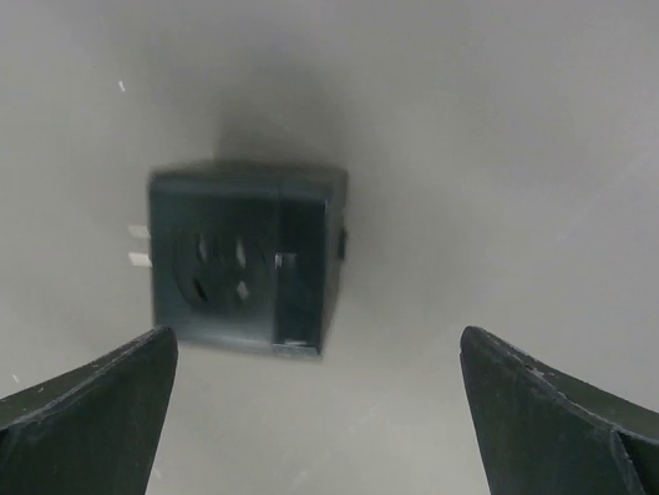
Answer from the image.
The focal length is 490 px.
Determine whether the surface at (498, 227) is positioned at a distance of less than 0.3 metres from the camera. Return JSON. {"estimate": true}
Determine whether the surface at (70, 178) is positioned at a distance of less than 0.09 metres from the camera. Return JSON. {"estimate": false}
Determine whether the surface at (282, 142) is positioned at a distance of less than 0.13 metres from the camera. Return JSON. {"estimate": false}
Determine whether the surface at (214, 408) is positioned at a distance of less than 0.12 metres from the camera. Return JSON. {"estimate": false}
Determine whether the surface at (425, 486) is positioned at a distance of less than 0.1 metres from the camera. Return JSON. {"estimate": false}
